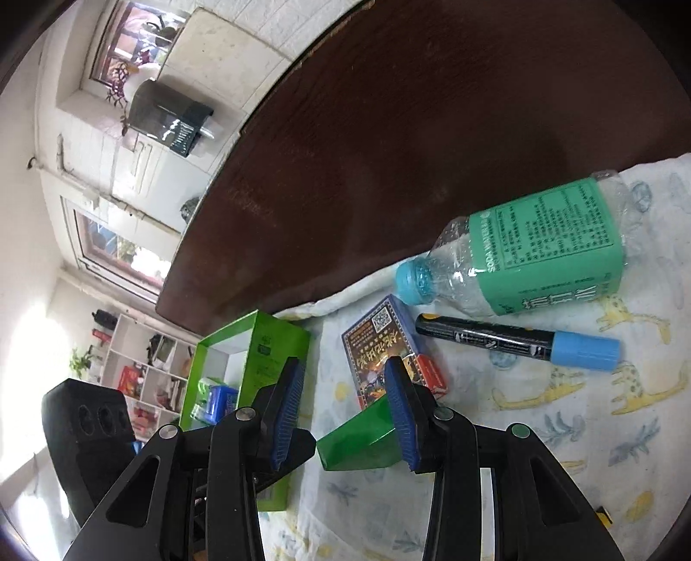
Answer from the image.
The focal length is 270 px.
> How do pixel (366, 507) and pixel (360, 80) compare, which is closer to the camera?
pixel (360, 80)
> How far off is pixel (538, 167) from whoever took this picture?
about 9.7 centimetres
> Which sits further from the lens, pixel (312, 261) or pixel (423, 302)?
pixel (312, 261)
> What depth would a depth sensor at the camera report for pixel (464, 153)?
about 10.6 centimetres
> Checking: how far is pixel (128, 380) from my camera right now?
about 154.4 centimetres
